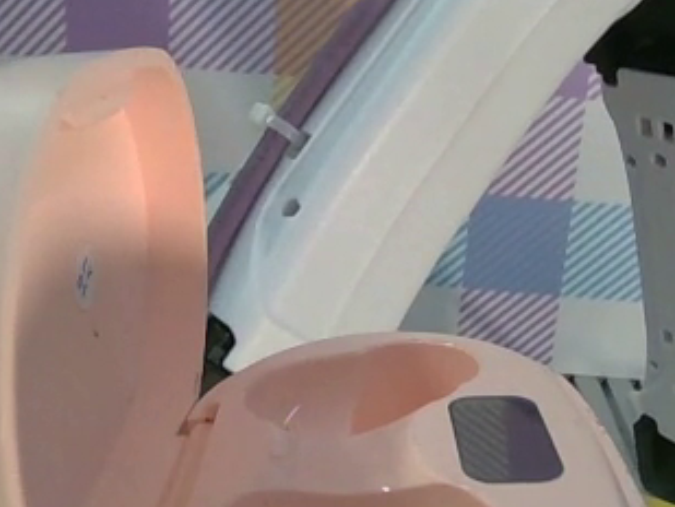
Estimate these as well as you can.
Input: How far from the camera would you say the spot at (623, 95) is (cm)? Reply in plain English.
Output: The spot at (623, 95) lies at roughly 32.8 centimetres from the camera.
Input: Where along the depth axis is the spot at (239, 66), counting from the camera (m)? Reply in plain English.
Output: The distance between the lens and the spot at (239, 66) is 0.722 metres.
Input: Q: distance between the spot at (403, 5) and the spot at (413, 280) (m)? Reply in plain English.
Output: The estimated distance from the spot at (413, 280) to the spot at (403, 5) is 0.078 metres.
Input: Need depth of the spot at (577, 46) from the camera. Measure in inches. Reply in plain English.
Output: From the viewpoint of this photo, the spot at (577, 46) is 9.5 inches away.
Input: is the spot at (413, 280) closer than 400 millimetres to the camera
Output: yes
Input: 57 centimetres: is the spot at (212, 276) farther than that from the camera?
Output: no
